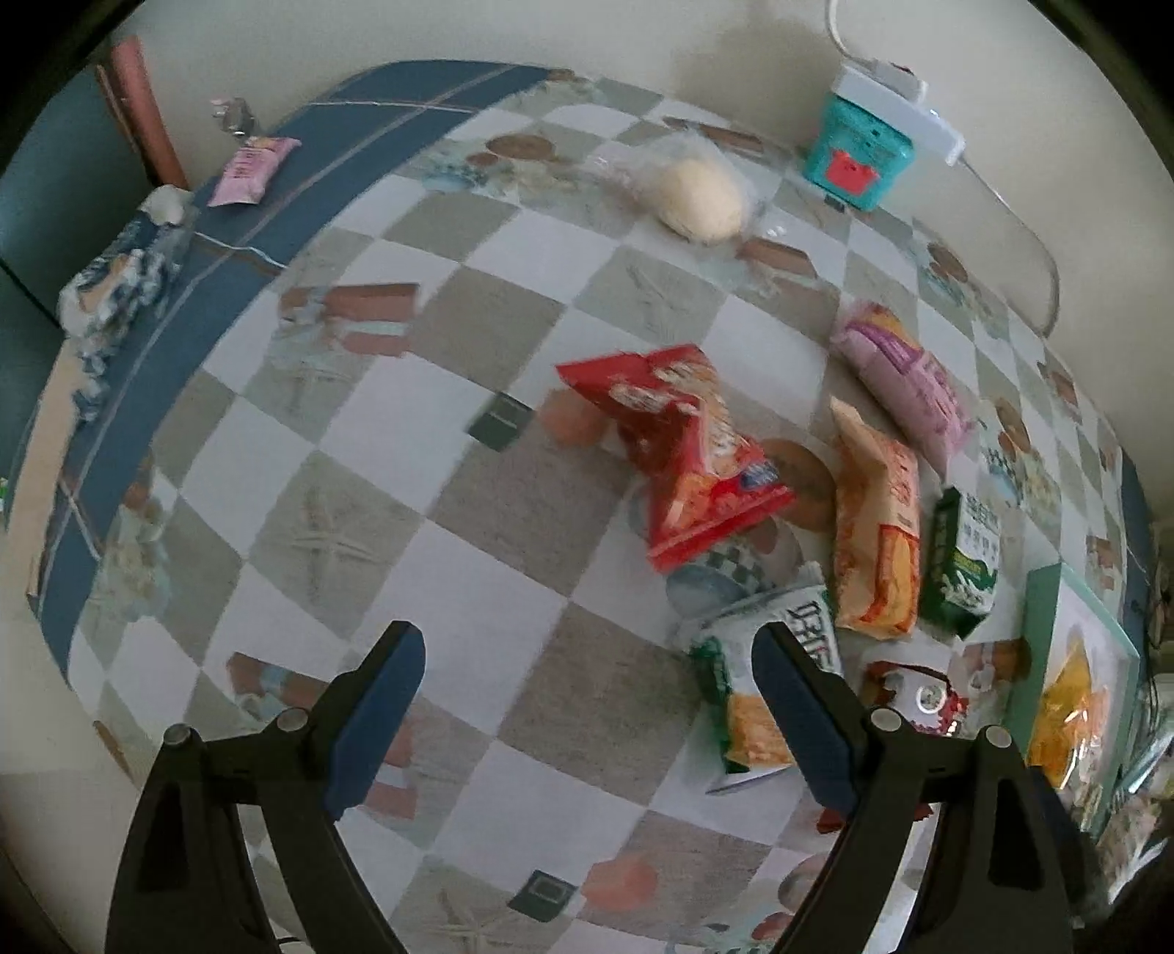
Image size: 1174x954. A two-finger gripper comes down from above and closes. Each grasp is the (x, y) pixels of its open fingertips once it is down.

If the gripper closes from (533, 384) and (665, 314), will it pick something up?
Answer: No

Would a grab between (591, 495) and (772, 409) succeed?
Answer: Yes

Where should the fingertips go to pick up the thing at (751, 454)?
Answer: [[606, 470], [748, 409]]

